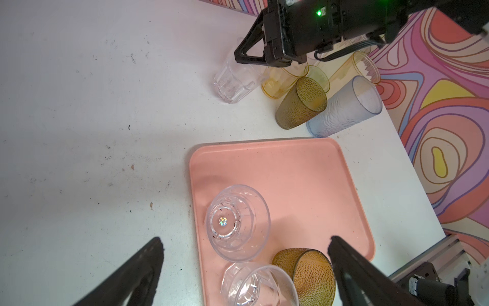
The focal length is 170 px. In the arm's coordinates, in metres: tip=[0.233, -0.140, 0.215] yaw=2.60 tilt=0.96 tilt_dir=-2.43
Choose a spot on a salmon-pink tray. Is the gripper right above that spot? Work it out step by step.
Salmon-pink tray: pixel (298, 172)
Where the gripper would land: (193, 237)
Error right in the image ~ 0.209 m
Error up in the image ~ 0.118 m
Image right, in the arm's axes = (cos(yaw), sin(yaw)) = (cos(2.60), sin(2.60)) = (-0.857, 0.516)
Image up, in the arm's axes = (-sin(yaw), cos(yaw)) = (-0.516, -0.857)
Move = error right * image right + error up * image up = 0.209 * (-0.857, 0.516) + 0.118 * (-0.516, -0.857) = (-0.240, 0.007) m
Goal = tip + move = (0.233, -0.140) + (-0.240, 0.007) = (-0.007, -0.133) m
Distance to move = sqrt((-0.240)**2 + 0.007**2) = 0.240 m
Lined up (within 0.02 m)? 0.240 >= 0.02, so no
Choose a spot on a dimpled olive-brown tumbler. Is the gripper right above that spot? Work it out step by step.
Dimpled olive-brown tumbler: pixel (306, 265)
Where the gripper would land: (193, 237)
Error right in the image ~ 0.143 m
Error up in the image ~ -0.033 m
Image right, in the arm's axes = (cos(yaw), sin(yaw)) = (cos(2.60), sin(2.60)) = (-0.857, 0.516)
Image up, in the arm's axes = (-sin(yaw), cos(yaw)) = (-0.516, -0.857)
Move = error right * image right + error up * image up = 0.143 * (-0.857, 0.516) + (-0.033) * (-0.516, -0.857) = (-0.106, 0.102) m
Goal = tip + move = (0.233, -0.140) + (-0.106, 0.102) = (0.127, -0.038) m
Distance to move = sqrt((-0.106)**2 + 0.102**2) = 0.147 m
Lined up (within 0.02 m)? 0.147 >= 0.02, so no
